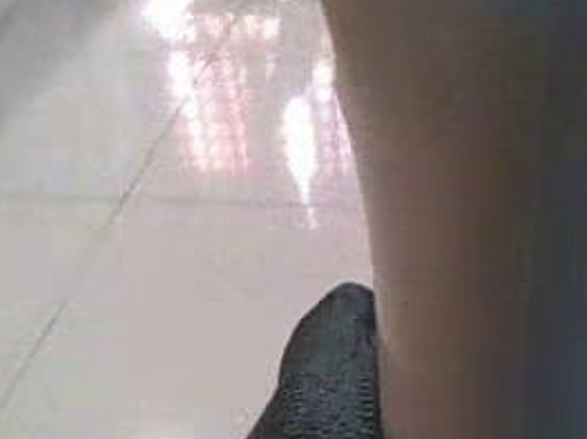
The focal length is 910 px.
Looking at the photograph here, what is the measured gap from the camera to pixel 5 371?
3.625 feet

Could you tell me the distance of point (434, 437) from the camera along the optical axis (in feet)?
0.20

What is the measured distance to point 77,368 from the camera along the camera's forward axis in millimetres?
1087

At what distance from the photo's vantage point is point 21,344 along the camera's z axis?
3.742 feet

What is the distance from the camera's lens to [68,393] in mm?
1057

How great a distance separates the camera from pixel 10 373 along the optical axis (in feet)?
3.61
